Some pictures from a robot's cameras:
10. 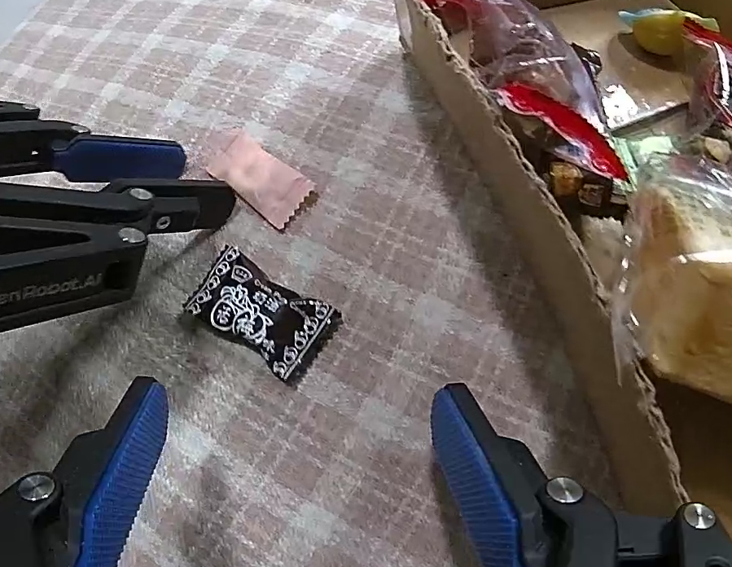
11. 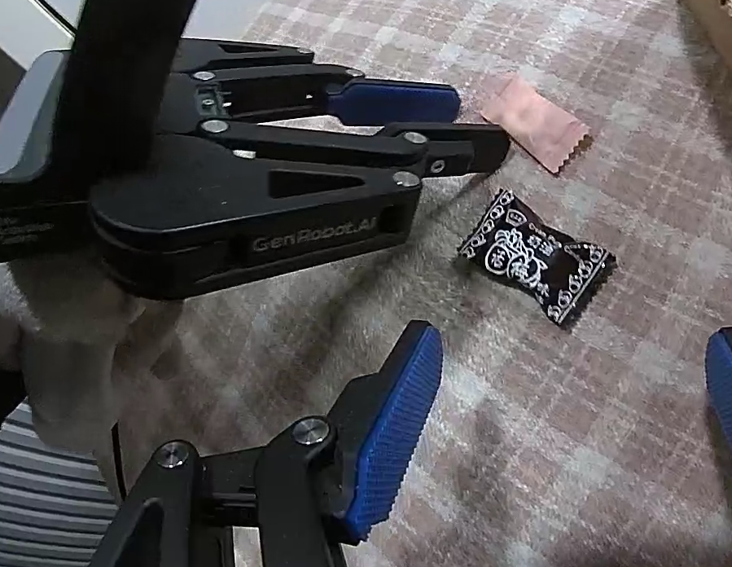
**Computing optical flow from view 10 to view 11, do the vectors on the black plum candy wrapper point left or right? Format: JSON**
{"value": "right"}

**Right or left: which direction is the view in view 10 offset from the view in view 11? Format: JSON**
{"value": "right"}

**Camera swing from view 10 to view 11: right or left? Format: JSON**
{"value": "left"}

